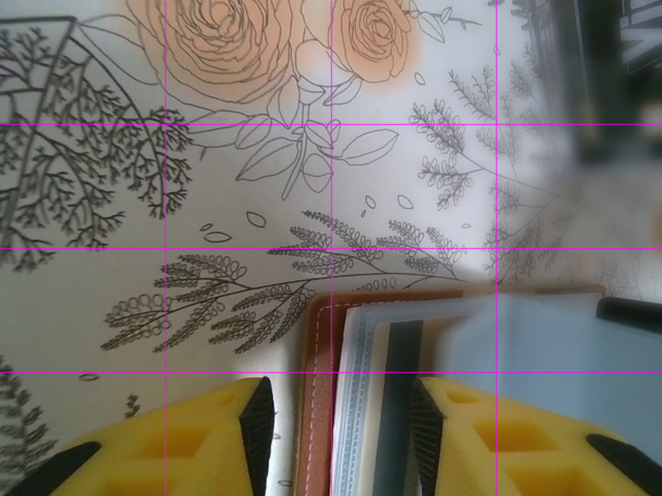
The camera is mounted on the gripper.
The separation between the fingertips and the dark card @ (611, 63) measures 146 mm.
